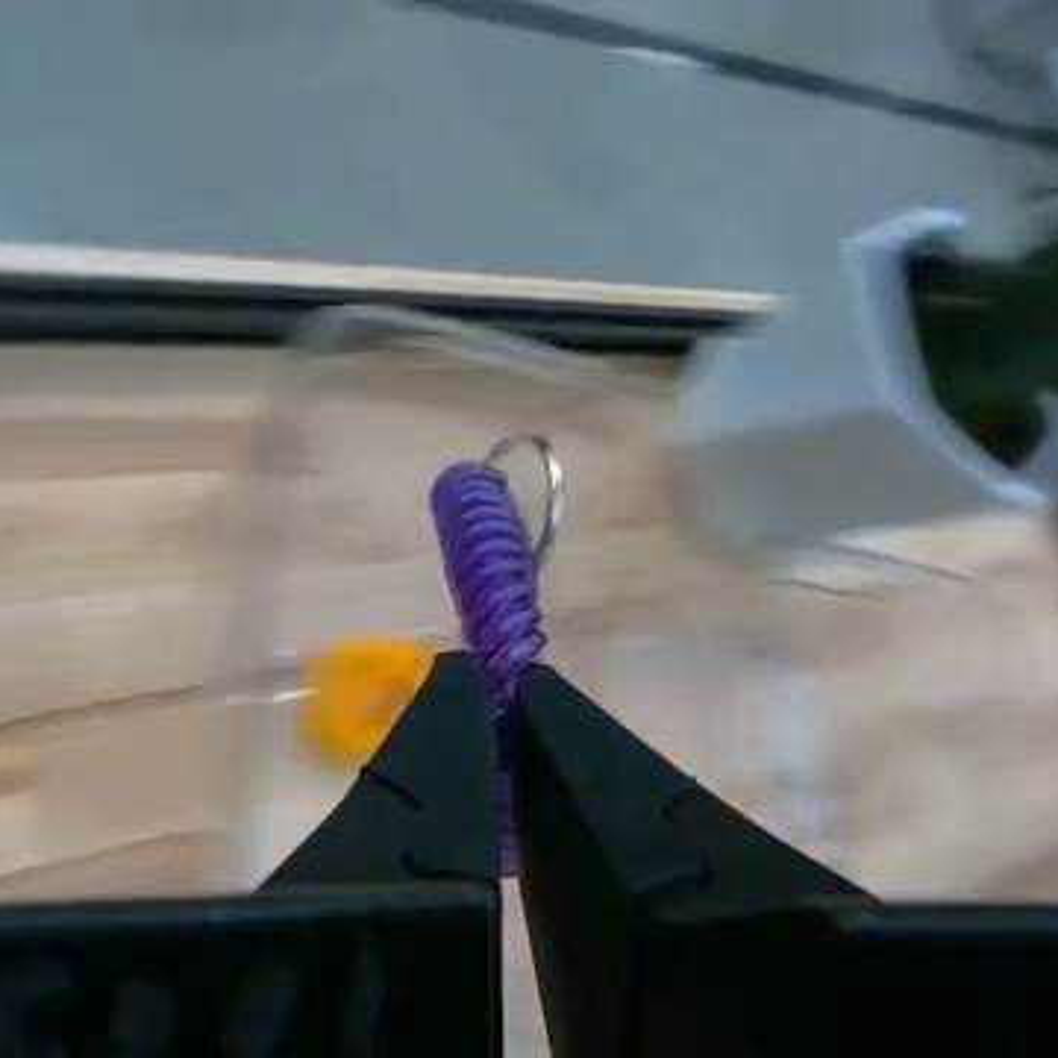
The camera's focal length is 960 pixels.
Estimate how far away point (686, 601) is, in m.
0.476
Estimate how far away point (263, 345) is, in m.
0.408
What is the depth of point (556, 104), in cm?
194.2
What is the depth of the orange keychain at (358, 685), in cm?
37.7
